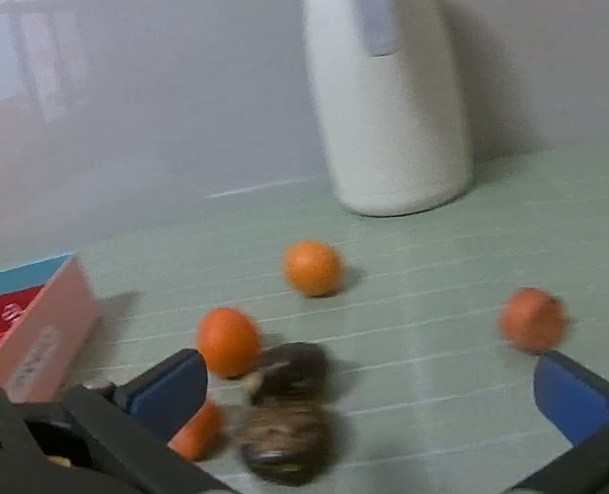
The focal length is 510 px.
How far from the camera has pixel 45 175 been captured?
0.613 meters

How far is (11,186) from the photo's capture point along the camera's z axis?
628mm

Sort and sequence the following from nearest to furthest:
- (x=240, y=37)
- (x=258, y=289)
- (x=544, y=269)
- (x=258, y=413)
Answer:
1. (x=258, y=413)
2. (x=544, y=269)
3. (x=258, y=289)
4. (x=240, y=37)

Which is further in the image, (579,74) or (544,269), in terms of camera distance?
(579,74)

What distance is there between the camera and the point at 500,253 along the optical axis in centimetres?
33.3

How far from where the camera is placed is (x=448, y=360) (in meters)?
0.249

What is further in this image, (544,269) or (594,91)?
(594,91)

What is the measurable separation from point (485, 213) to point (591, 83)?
0.230 metres

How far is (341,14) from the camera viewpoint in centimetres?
37.6

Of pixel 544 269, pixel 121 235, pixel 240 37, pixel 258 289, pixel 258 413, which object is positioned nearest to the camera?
pixel 258 413

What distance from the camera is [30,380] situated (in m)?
0.283

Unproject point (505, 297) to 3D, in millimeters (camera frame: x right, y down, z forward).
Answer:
(116, 30, 284)

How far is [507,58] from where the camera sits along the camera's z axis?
47.9 centimetres

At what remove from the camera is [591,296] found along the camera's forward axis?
257mm

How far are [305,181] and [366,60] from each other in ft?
0.670

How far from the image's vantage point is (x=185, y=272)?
44.4 cm

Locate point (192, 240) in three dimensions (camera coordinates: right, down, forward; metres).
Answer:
(-0.113, -0.006, 0.514)

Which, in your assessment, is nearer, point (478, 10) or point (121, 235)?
point (478, 10)

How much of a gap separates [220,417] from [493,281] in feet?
0.597

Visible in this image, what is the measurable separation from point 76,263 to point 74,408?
0.328m

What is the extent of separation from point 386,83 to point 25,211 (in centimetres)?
52.3

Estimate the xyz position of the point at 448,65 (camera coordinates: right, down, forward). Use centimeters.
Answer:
(11.8, -15.2, 40.3)

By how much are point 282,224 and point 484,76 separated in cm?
25.6
